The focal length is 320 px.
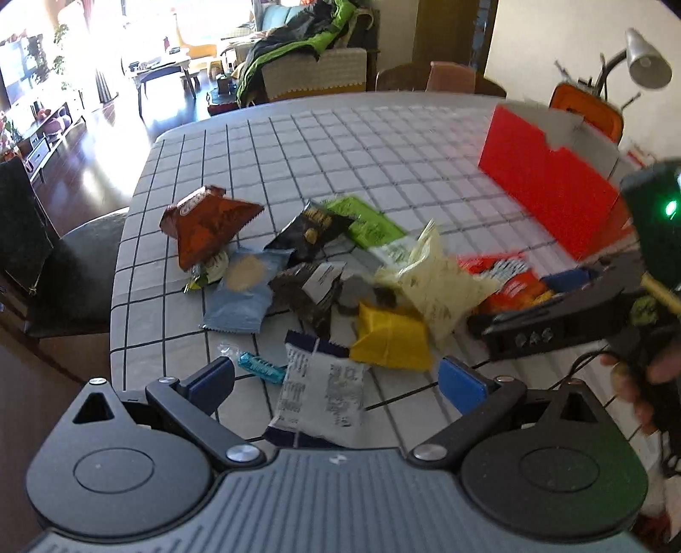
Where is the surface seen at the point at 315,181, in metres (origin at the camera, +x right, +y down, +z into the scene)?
(-0.026, -0.125, 0.376)

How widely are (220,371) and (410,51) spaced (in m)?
2.545

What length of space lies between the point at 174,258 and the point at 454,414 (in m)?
0.290

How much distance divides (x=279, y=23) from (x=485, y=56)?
2314 mm

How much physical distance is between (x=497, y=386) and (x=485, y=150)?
0.410 m

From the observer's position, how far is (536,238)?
0.331m

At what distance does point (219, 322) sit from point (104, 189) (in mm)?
2326

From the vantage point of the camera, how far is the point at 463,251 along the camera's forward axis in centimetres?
31.0

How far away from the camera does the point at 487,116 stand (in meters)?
0.578

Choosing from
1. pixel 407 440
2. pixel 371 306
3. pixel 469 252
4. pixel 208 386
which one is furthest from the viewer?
pixel 469 252

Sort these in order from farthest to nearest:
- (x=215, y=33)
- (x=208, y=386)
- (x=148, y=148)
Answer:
(x=215, y=33)
(x=148, y=148)
(x=208, y=386)

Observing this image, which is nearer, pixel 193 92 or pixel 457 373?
pixel 457 373

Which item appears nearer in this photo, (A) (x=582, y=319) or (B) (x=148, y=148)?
(A) (x=582, y=319)

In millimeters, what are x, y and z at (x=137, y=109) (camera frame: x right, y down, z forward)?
(-2227, -1952, 2656)

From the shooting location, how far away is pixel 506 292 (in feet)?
0.776

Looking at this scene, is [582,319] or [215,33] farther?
[215,33]

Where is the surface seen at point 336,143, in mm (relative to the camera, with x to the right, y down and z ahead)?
(-1, -206, 441)

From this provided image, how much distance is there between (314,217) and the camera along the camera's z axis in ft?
0.912

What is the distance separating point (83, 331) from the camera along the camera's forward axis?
1.905ft

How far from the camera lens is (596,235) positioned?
27.1 cm

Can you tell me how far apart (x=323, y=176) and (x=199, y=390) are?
33.2 cm

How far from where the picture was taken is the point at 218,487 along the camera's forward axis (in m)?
0.047

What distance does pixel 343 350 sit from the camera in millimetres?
218
